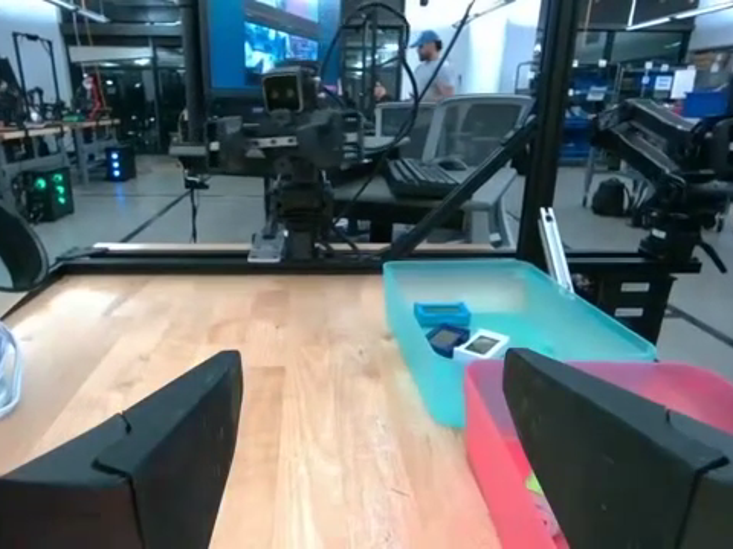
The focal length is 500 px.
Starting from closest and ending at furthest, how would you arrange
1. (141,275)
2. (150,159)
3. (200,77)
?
(141,275), (200,77), (150,159)

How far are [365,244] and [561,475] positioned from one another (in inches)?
32.33

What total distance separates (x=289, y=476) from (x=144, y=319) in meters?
0.33

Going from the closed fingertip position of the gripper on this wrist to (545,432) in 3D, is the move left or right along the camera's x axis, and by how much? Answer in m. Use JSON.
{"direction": "right", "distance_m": 0.032}

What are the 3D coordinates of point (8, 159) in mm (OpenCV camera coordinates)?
(-3197, -1032, 4140)

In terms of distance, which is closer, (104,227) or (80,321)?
(80,321)

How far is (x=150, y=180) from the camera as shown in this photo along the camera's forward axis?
520.7cm

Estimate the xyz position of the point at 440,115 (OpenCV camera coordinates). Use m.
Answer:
(0.262, -0.574, 1.816)

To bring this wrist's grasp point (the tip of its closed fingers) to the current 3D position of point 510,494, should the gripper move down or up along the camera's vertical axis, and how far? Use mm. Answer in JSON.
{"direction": "down", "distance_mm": 107}

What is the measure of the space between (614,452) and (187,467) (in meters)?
0.06

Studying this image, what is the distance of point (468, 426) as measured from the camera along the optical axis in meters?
0.38

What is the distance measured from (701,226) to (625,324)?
188mm

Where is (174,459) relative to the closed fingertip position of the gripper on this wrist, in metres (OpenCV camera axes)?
(-0.028, 0.007, -0.041)

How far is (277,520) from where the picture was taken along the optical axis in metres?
0.31

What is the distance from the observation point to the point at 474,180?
2.465ft

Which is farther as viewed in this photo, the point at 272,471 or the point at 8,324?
the point at 8,324

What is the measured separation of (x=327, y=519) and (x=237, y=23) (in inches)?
44.79

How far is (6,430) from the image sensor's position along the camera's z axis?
1.220 ft

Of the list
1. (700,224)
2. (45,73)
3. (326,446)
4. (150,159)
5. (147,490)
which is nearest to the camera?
(147,490)

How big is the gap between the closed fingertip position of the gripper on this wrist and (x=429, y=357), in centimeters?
30.3

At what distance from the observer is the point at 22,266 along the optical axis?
0.40m

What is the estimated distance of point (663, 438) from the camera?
68 mm

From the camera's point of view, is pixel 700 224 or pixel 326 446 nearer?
pixel 326 446

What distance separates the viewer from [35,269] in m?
0.39

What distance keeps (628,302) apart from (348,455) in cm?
63.3

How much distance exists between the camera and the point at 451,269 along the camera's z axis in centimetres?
63.4

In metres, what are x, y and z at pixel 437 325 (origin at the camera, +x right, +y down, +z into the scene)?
(0.082, 0.061, 0.593)
